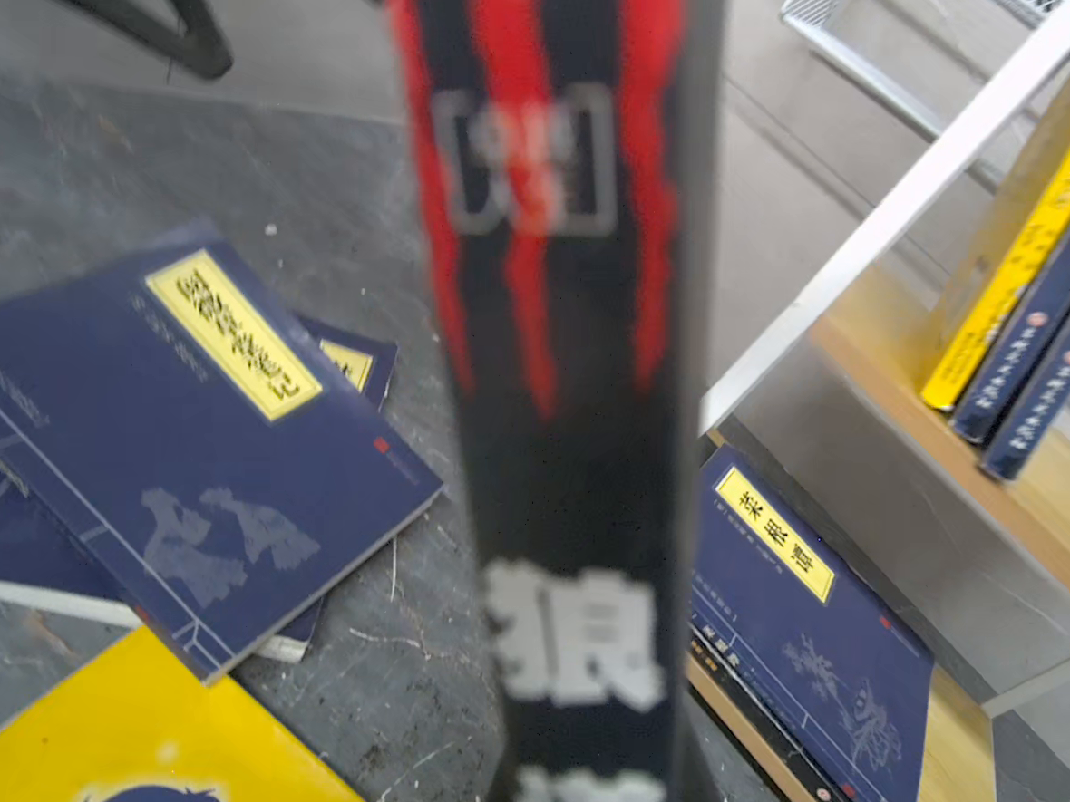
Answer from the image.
- Compute the depth of the yellow-spined book at column 143, row 796 in camera coordinates. [mm]
- 188 millimeters
- Compute the depth of the navy book at column 143, row 388 in camera coordinates. [mm]
- 272 millimeters
- the navy book at column 143, row 388, width
[mm]
- 184 millimeters
- distance the navy book at column 143, row 388 and the yellow-spined book at column 143, row 796
[mm]
- 156 millimeters
